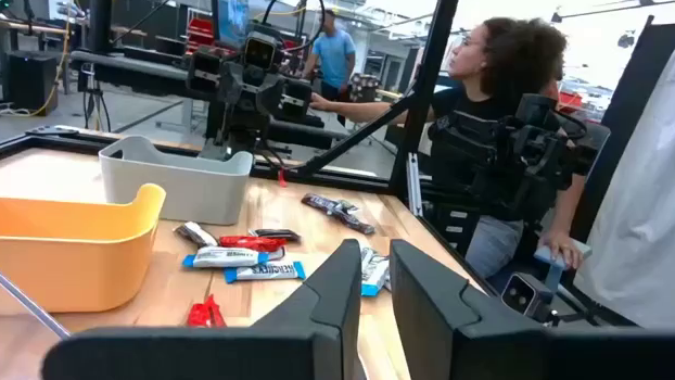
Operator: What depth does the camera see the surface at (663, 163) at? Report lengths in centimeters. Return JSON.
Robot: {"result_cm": 165}
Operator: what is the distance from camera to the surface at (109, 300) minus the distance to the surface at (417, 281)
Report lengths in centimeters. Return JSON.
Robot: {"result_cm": 23}
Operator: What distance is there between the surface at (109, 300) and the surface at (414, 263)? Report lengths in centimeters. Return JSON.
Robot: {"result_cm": 32}
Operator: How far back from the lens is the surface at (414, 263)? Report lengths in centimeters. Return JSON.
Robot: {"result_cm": 9}
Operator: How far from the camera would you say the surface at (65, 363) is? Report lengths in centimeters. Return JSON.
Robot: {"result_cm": 4}
